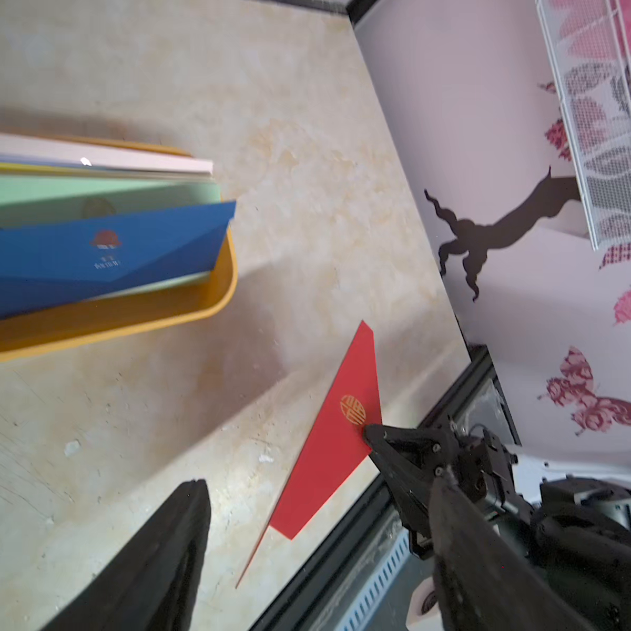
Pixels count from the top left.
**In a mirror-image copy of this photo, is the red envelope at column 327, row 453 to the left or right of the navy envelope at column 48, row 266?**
Left

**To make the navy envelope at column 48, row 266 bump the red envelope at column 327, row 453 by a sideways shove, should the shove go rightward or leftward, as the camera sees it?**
Rightward

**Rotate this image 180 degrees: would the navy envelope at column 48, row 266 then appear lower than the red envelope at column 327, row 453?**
Yes

